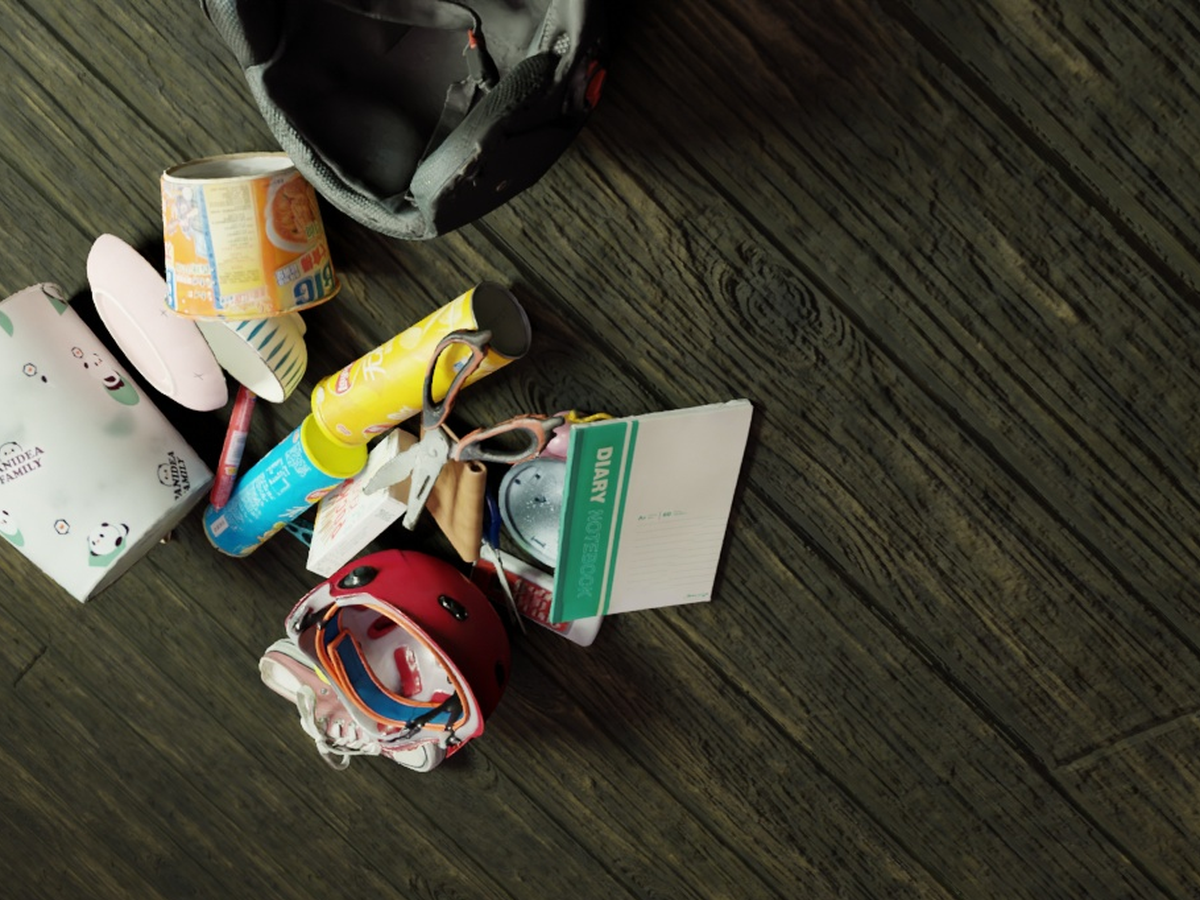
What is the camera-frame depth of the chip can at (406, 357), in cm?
104.7
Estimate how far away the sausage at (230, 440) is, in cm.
120.1
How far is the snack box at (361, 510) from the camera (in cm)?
116.0
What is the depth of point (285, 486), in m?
1.18
